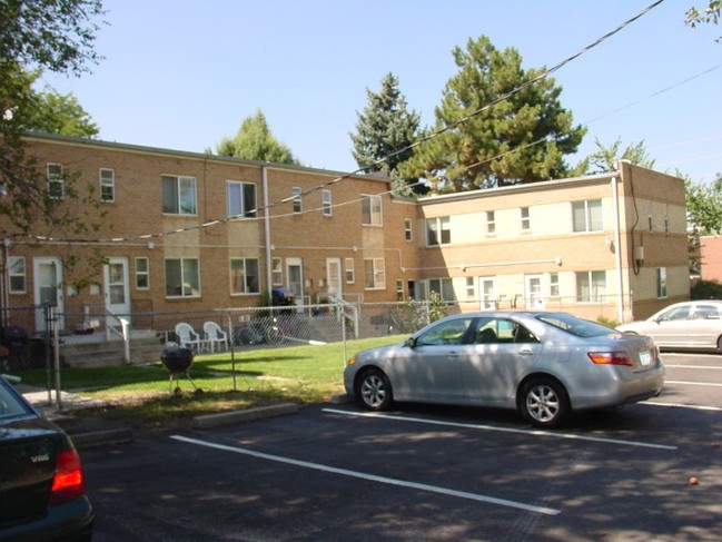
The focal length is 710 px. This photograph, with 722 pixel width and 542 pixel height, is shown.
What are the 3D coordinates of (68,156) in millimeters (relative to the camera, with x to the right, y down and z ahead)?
(-9151, -3585, 22180)

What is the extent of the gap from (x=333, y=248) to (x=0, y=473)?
27622 millimetres

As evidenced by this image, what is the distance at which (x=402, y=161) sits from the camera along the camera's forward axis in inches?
2167

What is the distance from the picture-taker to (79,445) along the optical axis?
8638 mm

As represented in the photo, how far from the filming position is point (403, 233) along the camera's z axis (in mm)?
36220

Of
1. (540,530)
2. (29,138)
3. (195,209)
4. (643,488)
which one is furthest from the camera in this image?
(195,209)

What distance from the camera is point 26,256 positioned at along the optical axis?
21023 mm

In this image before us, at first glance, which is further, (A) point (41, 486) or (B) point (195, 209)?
(B) point (195, 209)

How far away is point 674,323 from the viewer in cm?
1896

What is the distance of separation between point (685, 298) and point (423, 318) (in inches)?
670

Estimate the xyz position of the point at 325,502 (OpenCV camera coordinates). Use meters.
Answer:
(-0.31, 2.03, 6.22)

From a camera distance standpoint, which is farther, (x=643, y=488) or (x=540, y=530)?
(x=643, y=488)

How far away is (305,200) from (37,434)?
86.3 feet

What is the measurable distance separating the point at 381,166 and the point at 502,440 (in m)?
46.1

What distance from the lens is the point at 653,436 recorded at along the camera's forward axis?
27.8ft

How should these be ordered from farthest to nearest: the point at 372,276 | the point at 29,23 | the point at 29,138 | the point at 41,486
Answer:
the point at 372,276 → the point at 29,138 → the point at 29,23 → the point at 41,486

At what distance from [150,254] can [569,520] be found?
21066 millimetres

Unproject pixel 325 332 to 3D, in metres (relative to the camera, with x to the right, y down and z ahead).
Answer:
(-1.29, 2.22, 25.78)

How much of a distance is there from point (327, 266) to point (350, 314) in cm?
273

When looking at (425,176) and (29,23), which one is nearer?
(29,23)

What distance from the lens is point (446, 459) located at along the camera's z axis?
25.2ft

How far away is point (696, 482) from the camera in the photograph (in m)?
6.44

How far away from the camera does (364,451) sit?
8.19 meters
